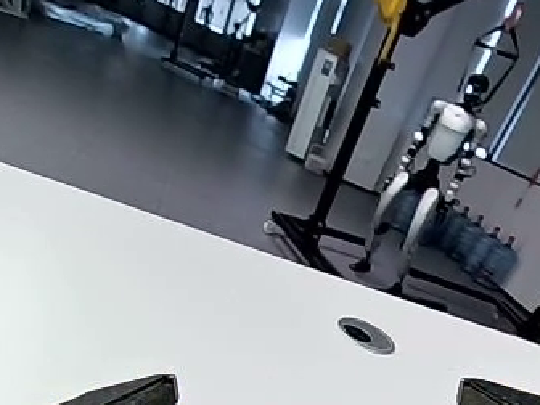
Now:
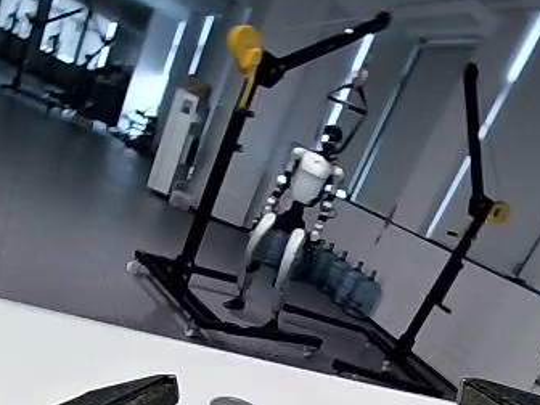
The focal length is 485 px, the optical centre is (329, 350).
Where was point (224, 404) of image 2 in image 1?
[351, 323]
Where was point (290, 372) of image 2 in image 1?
[417, 308]
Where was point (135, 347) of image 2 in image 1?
[273, 269]
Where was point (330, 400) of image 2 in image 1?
[457, 338]
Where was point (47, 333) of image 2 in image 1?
[199, 249]
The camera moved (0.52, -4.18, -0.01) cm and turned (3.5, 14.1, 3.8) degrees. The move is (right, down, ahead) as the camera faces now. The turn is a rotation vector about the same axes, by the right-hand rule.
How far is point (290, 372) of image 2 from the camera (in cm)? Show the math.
In image 1: (417, 308)
Lens distortion: small
Corrected for the turn = (417, 308) rotated by (-3.5, -14.1, -3.8) degrees = (295, 337)
Parallax in y = 337 - 372 = -35 px
Pixels from centre = 337 - 350 = -13 px
Depth = (focal length · move down - pixels from centre · move ahead) / parallax = (485 · (-4.18) - (-13) · (-0.01)) / (-35) = (-2027.3 - 0.13) / (-35) = -2027.43 / (-35) = 57.9 cm
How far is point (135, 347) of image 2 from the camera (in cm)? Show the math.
In image 1: (273, 269)
Lens distortion: small
Corrected for the turn = (273, 269) rotated by (-3.5, -14.1, -3.8) degrees = (142, 303)
Parallax in y = 303 - 347 = -44 px
Pixels from centre = 303 - 350 = -47 px
Depth = (focal length · move down - pixels from centre · move ahead) / parallax = (485 · (-4.18) - (-47) · (-0.01)) / (-44) = (-2027.3 - 0.47) / (-44) = -2027.77 / (-44) = 46.1 cm
